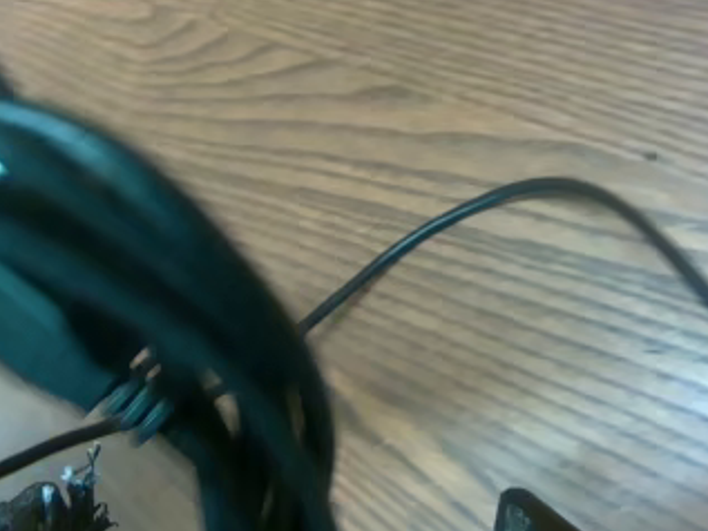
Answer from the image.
Looking at this photo, what's the depth of pixel x=528, y=61 (centimeters)? 29.2 centimetres
Looking at this photo, what's the depth of pixel x=532, y=70 (centimeters)? 29.0 centimetres
Looking at this photo, what's the depth of pixel x=164, y=168 (centimeters)? 37.0 centimetres
Looking at this photo, what's the depth of pixel x=309, y=186 (centimeters)? 32.4 centimetres
Looking at this photo, what's the depth of pixel x=432, y=489 (centimeters)? 26.3 centimetres
Looking at this photo, what's the depth of pixel x=338, y=280 (centimeters)? 30.4 centimetres
